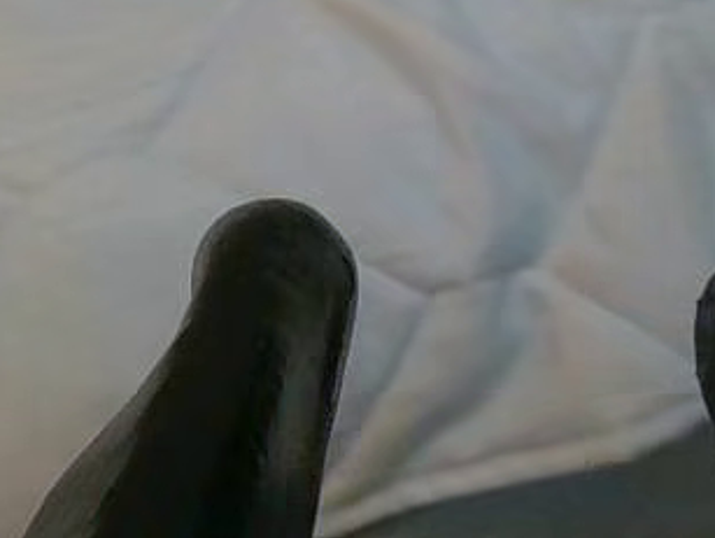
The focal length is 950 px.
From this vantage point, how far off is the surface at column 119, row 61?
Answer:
12 in.
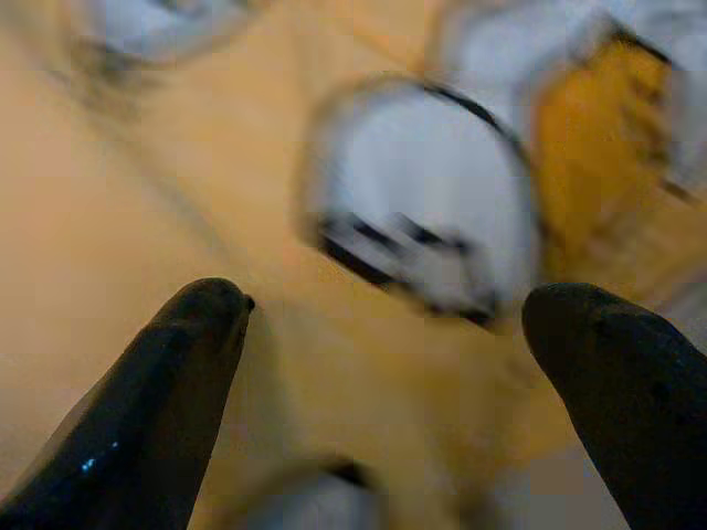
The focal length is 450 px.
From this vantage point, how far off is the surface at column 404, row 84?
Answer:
6 in.
